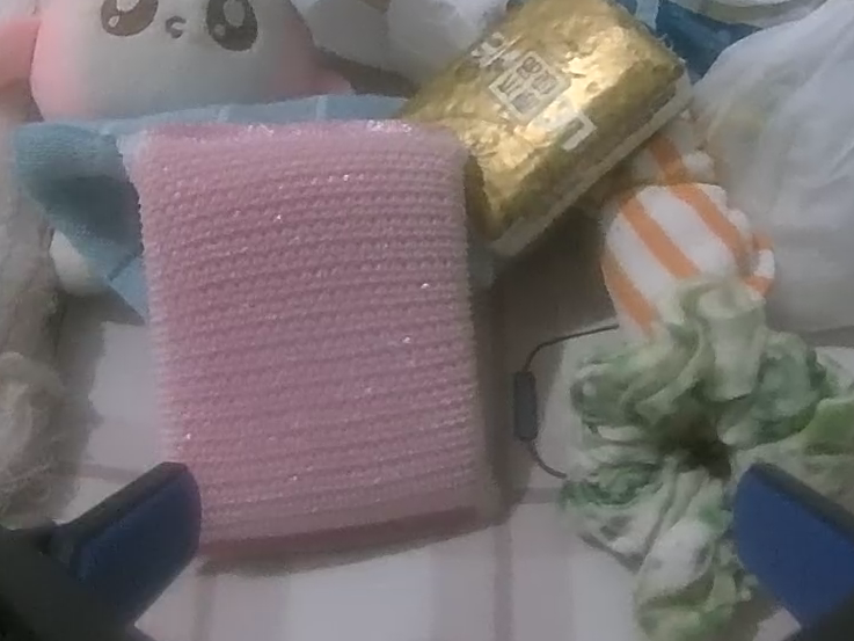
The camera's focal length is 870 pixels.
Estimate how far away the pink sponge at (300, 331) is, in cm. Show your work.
Physical size ≈ 8.1 cm
Endpoints: (157, 350), (474, 308)
Size in pixels = √((474 − 157)² + (350 − 308)²) = 320 px
Distance from the camera = focal length × physical size / size in pixels = 870 × 8.1 / 320 = 22.0 cm
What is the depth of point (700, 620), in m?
0.198
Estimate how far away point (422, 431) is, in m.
0.216
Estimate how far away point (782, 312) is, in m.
0.261
